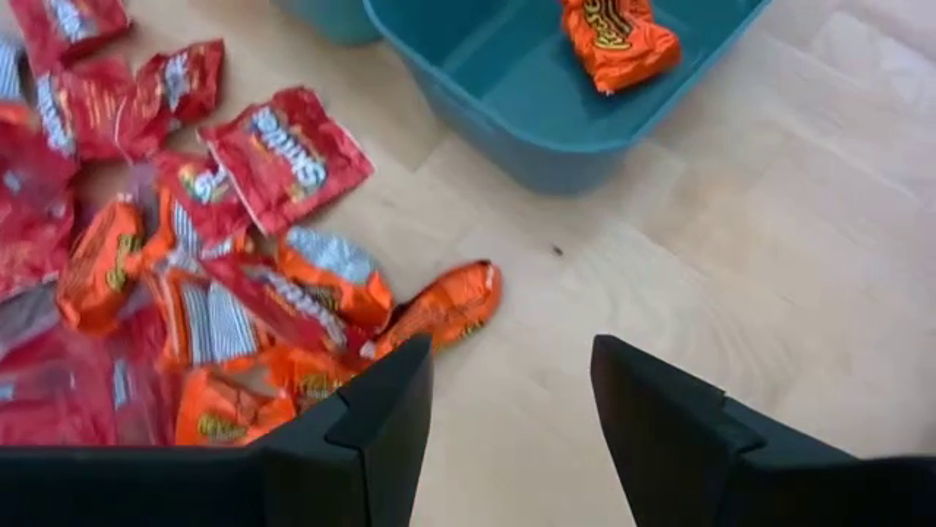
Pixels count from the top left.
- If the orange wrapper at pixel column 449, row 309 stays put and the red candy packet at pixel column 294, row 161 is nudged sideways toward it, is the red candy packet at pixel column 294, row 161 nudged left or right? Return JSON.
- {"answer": "right"}
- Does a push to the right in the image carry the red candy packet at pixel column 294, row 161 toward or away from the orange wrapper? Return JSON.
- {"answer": "toward"}
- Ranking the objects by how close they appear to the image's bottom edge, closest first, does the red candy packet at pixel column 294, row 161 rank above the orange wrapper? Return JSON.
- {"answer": "no"}
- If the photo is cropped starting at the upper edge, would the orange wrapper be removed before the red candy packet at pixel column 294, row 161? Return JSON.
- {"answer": "no"}
